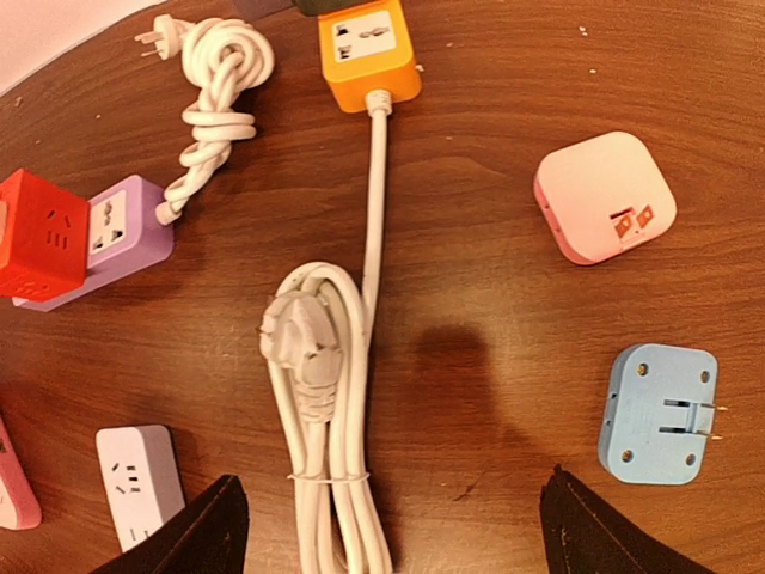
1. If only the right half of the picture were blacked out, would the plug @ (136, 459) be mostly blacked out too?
no
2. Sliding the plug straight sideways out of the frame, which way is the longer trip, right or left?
right
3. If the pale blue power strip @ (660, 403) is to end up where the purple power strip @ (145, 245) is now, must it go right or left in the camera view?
left
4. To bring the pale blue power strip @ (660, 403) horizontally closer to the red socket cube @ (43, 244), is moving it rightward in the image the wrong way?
yes
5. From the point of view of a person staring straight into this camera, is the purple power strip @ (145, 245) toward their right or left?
right
